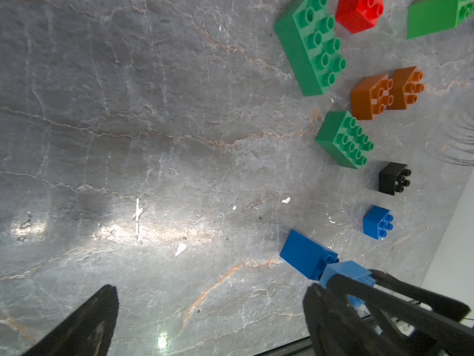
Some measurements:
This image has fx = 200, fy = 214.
<question>Depth estimate for the orange-brown brick at (x=370, y=97), please. [inches]</question>
<answer>7.8 inches.</answer>
<question>Move the end effector until it points at the orange-brown brick at (x=370, y=97) — how far in each direction, sideways and vertical (inches)?</question>
<answer>6.3 inches to the right, 2.7 inches up.</answer>
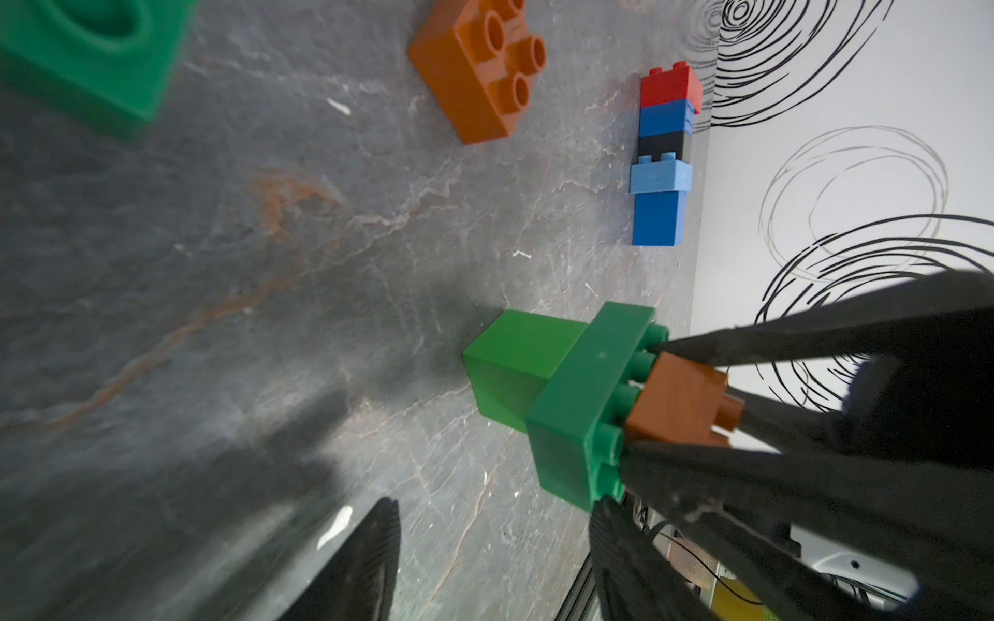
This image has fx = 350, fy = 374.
<question>Depth estimate for the top orange-brown brick at (x=474, y=53), please. [inches]</question>
<answer>3.7 inches.</answer>
<question>Move the end effector until it points at the long green brick at (x=574, y=421) — how far in each direction, sideways and vertical (inches)?</question>
<answer>0.9 inches to the right, 0.8 inches up.</answer>
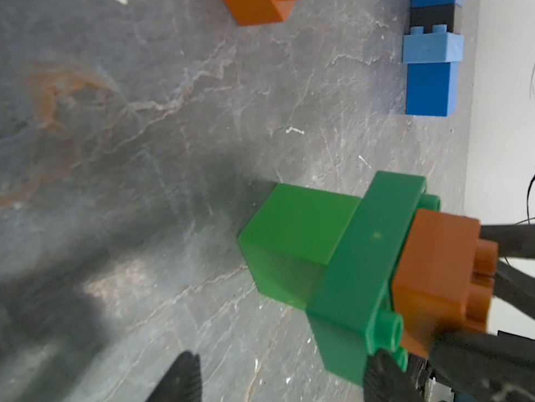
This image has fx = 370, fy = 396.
<question>Depth estimate for the green square brick at (x=290, y=238), please. [inches]</question>
<answer>5.1 inches.</answer>
<question>Move the end effector until it points at the green square brick at (x=290, y=238) — how far in each direction, sideways and vertical (inches)?</question>
<answer>0.1 inches to the right, 0.2 inches up.</answer>
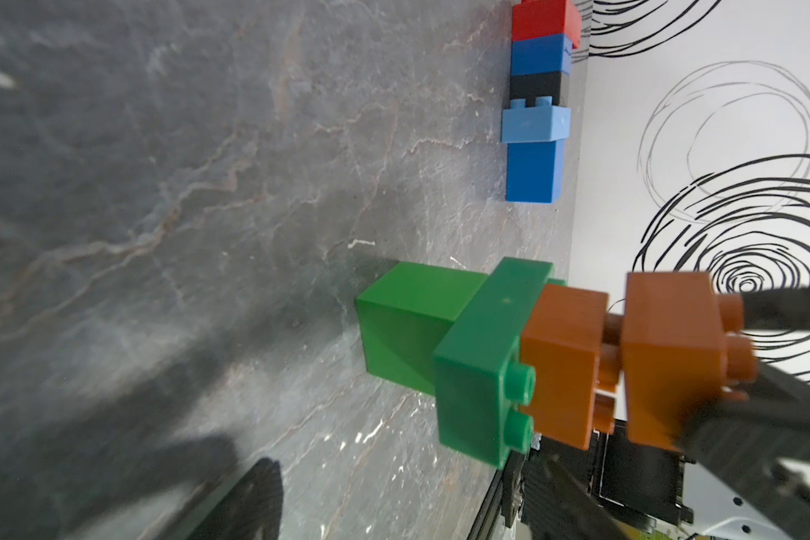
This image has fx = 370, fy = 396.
<question>Depth estimate for the green square brick at (x=411, y=306), please. [inches]</question>
<answer>4.8 inches.</answer>
<question>Move the end effector until it points at the green square brick at (x=411, y=306) — how far in each direction, sideways and vertical (inches)?</question>
<answer>0.1 inches to the right, 0.8 inches up.</answer>
